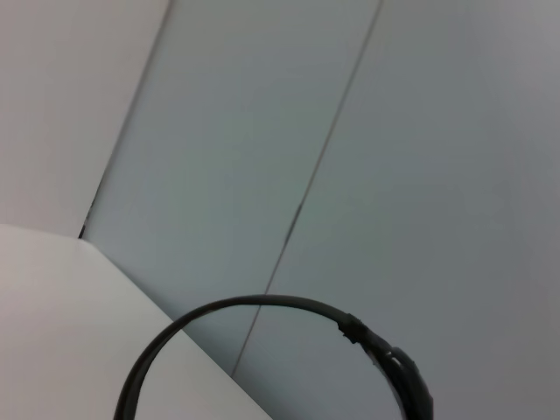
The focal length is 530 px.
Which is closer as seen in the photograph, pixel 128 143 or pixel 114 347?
pixel 114 347

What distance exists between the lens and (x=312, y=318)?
53.4 centimetres

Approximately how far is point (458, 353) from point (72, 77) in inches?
24.10

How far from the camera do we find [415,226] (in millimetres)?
474

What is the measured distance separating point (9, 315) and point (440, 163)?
16.56 inches

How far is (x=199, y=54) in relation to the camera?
2.414ft

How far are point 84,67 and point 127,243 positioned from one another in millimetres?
254

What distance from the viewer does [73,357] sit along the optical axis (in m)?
0.476

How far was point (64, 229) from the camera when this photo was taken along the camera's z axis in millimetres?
815

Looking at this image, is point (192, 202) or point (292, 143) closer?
point (292, 143)

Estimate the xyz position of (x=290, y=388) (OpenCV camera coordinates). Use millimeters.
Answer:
(5, 178, 536)

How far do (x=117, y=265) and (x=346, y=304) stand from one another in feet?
1.343

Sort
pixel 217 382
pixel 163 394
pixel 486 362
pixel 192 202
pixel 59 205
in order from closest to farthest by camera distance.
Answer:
pixel 486 362, pixel 163 394, pixel 217 382, pixel 192 202, pixel 59 205

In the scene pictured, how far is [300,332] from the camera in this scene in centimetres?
54.1

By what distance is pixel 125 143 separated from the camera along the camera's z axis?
2.716ft

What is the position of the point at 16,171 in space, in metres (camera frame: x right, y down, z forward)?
(-0.371, -0.055, 0.737)

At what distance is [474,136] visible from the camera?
45.2cm

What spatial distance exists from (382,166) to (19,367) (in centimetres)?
35.7

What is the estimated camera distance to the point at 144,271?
2.414ft

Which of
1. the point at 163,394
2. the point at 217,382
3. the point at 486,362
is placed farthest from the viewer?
the point at 217,382

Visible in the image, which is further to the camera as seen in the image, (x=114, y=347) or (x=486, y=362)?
(x=114, y=347)

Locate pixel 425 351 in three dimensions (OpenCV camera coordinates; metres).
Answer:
(0.117, 0.118, 0.447)

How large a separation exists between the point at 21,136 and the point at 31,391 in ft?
1.427
